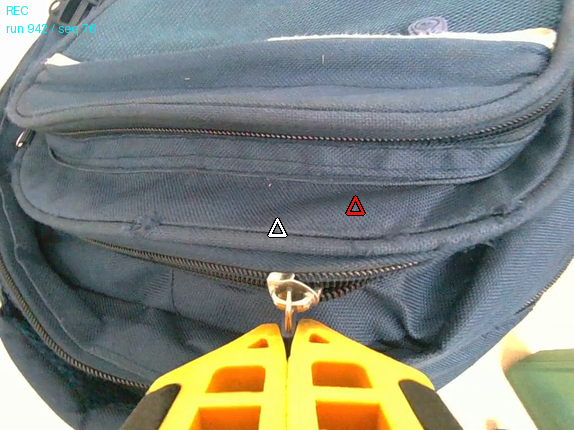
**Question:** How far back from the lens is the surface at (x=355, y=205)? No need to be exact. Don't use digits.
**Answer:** nine centimetres

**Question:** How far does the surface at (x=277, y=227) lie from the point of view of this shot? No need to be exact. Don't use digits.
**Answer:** nine centimetres

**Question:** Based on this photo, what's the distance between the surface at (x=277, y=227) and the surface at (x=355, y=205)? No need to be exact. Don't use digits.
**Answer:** two centimetres

